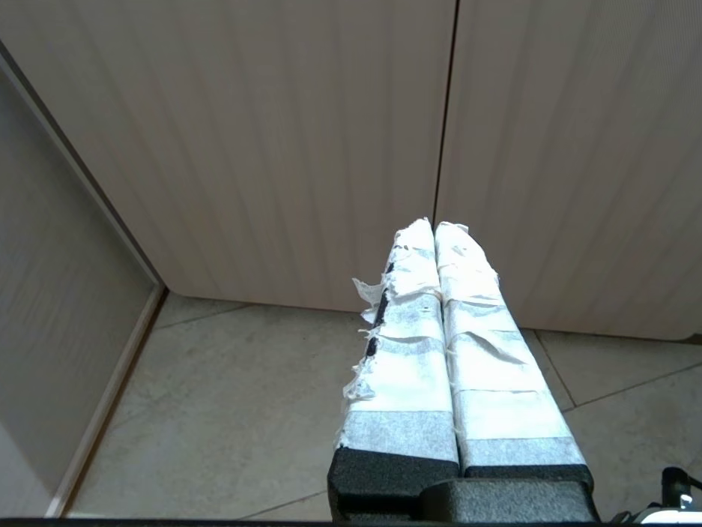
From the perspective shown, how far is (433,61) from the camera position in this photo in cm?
42.1

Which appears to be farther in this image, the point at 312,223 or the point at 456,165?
the point at 312,223

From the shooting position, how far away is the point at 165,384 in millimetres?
806

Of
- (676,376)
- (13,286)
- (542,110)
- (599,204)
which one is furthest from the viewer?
(676,376)

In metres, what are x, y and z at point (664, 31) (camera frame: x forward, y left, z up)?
(0.364, -0.245, 0.181)

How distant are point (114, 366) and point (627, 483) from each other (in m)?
0.782

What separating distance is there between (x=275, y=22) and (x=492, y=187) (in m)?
0.272

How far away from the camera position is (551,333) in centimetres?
81.1

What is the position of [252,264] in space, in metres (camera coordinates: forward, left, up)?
(0.737, 0.143, -0.003)

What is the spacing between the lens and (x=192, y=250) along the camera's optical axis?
72.4cm

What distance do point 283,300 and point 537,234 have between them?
0.419 m

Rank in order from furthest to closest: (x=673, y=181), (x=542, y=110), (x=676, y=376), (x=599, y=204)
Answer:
1. (x=676, y=376)
2. (x=599, y=204)
3. (x=673, y=181)
4. (x=542, y=110)

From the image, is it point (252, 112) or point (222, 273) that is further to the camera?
point (222, 273)

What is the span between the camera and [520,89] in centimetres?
42.7

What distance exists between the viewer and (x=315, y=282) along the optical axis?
2.468ft

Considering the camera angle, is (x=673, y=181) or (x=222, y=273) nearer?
(x=673, y=181)

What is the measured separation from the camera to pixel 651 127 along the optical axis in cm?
43.4

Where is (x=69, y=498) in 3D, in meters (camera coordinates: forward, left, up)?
(0.701, 0.386, -0.324)

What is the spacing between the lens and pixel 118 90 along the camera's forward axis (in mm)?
504

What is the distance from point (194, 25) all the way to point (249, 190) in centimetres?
20.2

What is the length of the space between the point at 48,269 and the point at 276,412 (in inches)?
14.33

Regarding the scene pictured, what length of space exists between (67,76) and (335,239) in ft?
1.089

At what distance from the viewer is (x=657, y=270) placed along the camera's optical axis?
60.0 cm
